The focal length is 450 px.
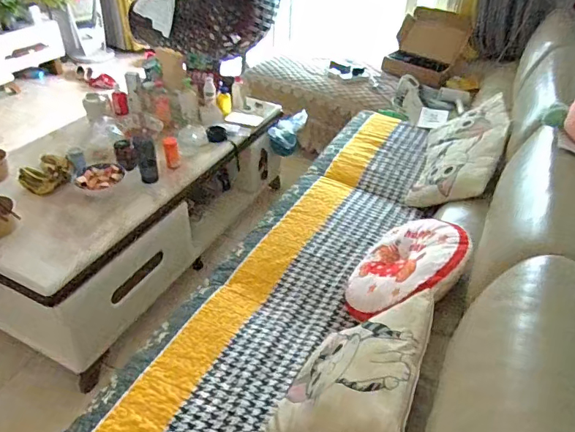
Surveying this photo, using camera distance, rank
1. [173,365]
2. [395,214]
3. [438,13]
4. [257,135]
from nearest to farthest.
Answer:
1. [173,365]
2. [395,214]
3. [257,135]
4. [438,13]

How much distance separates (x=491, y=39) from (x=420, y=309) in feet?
5.233

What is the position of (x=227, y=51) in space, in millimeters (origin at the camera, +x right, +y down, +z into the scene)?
(-301, -820, 2245)

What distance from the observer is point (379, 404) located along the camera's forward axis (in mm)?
787

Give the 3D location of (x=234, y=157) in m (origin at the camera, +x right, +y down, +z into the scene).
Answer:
(-0.208, -0.231, 1.765)

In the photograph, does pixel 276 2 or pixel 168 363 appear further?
pixel 276 2

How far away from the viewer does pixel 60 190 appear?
1416 millimetres

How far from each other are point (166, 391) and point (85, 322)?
41.6 cm

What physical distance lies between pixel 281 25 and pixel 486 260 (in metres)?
2.175

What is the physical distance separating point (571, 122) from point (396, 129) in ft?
2.781

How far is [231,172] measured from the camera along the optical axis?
5.881 ft

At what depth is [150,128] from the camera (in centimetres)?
169.7

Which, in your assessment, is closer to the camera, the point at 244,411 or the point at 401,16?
the point at 244,411

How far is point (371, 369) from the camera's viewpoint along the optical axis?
87.4 cm

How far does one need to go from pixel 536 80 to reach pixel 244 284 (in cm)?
118.1

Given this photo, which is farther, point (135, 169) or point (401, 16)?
point (401, 16)

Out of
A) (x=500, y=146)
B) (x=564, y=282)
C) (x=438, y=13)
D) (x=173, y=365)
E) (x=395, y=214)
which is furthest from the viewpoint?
(x=438, y=13)

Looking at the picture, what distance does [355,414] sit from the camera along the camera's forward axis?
80.6 cm

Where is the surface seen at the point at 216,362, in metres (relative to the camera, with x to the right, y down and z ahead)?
(-0.171, 0.353, 1.087)

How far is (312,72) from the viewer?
221.4cm

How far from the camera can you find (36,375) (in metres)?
1.466

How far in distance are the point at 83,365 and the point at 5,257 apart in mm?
386

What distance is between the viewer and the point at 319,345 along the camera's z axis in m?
1.148
